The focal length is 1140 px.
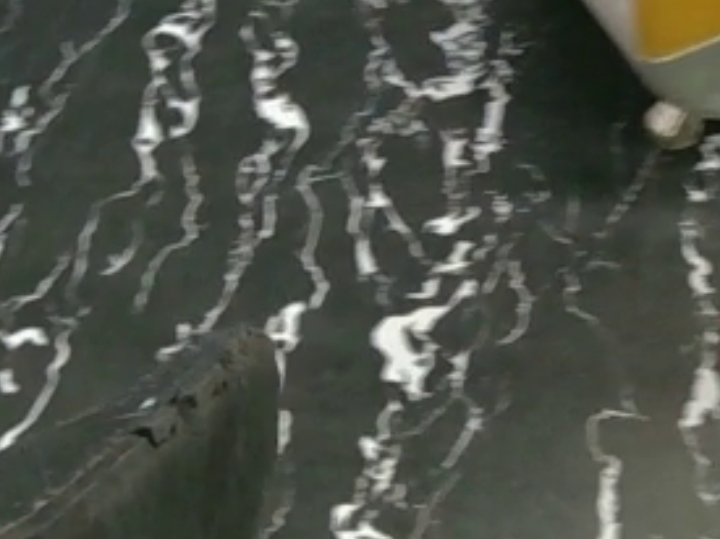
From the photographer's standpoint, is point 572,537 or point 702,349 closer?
point 572,537

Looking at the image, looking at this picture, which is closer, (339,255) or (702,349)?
(702,349)

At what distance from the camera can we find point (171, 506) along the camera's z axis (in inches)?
4.54

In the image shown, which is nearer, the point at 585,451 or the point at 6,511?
the point at 6,511

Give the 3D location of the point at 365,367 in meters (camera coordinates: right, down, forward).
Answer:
(0.004, 0.040, 0.477)

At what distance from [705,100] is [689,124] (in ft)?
0.121

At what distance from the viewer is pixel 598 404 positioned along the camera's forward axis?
0.453 metres

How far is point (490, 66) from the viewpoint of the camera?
0.546m

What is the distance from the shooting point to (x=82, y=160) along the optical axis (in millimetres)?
551

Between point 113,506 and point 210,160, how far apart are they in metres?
0.446

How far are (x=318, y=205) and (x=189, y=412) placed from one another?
40.2 centimetres

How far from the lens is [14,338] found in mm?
508

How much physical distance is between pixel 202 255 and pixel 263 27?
133mm

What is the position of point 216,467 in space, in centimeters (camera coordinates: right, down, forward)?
(-1.5, 2.1, 12.8)

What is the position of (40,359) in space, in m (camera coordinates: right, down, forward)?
(-0.129, 0.037, 0.501)

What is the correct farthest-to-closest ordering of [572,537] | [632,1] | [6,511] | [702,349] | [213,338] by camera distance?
1. [213,338]
2. [702,349]
3. [572,537]
4. [632,1]
5. [6,511]

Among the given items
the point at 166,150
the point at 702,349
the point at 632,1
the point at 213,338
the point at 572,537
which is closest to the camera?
the point at 632,1

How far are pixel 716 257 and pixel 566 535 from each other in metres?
0.139

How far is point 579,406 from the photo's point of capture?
1.486ft

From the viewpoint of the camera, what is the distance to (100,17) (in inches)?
23.53

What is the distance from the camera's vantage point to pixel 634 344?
0.462 meters

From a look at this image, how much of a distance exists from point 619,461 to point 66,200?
0.276 m

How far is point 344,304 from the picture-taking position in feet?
1.617
